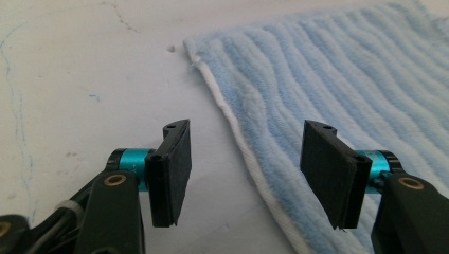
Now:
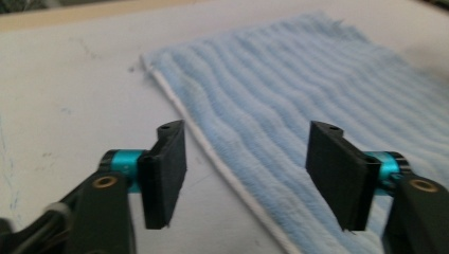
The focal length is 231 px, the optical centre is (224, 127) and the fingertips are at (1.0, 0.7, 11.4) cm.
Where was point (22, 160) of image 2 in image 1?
[43, 158]
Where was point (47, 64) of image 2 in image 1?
[75, 34]
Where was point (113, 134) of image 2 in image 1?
[148, 135]
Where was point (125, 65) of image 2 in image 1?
[165, 42]
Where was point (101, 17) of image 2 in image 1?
out of view
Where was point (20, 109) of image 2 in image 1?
[43, 91]
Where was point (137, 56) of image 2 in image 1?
[180, 39]
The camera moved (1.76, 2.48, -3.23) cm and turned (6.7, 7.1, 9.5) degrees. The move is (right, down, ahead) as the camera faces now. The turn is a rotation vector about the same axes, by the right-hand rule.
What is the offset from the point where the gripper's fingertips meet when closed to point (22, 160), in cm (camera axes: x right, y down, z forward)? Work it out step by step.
In image 1: (43, 158)
Lens distortion: small
With the camera's turn undone = (43, 158) rotated by (-6.7, -7.1, -9.5) degrees = (-4, 228)
Shift in y = 228 − 160 = 68 px
Pixels from centre = 228 − 127 = 101 px
Depth = (focal length × move down − pixels from centre × move ahead) / shift = (231 × 2.48 − 101 × (-3.23)) / 68 = (572.88 − (-326.23)) / 68 = 899.11 / 68 = 13.2 cm
Right of the camera ≈ -11.7 cm
Down from the camera ≈ 1.9 cm
From the fingertips = (right, down, depth) − fingertips = (-11.7, 1.9, 13.2) − (1.0, 0.7, 11.4) = (-12.7, 1.2, 1.8) cm
Between the fingers? no
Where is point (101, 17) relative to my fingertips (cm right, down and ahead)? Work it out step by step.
In image 1: out of view, so can't triangulate
Depth by eye ≈ 23.6 cm
Right of the camera ≈ -12.8 cm
Down from the camera ≈ -11.3 cm
From the fingertips = (right, down, depth) − fingertips = (-12.8, -11.3, 23.6) − (1.0, 0.7, 11.4) = (-13.8, -12.0, 12.2) cm
Between the fingers? no
